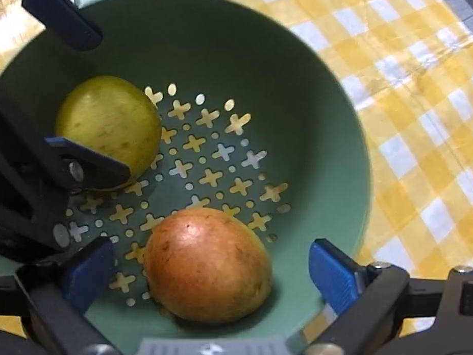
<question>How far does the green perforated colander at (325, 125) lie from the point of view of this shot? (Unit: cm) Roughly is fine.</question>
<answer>21cm</answer>
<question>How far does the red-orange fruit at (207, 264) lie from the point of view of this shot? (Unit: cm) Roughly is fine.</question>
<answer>17cm</answer>
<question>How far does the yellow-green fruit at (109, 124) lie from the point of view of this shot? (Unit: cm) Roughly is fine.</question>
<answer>19cm</answer>
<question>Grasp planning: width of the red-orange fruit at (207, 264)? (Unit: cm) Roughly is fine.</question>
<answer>6cm</answer>
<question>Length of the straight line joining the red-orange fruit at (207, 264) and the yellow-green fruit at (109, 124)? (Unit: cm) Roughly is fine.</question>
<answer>9cm</answer>
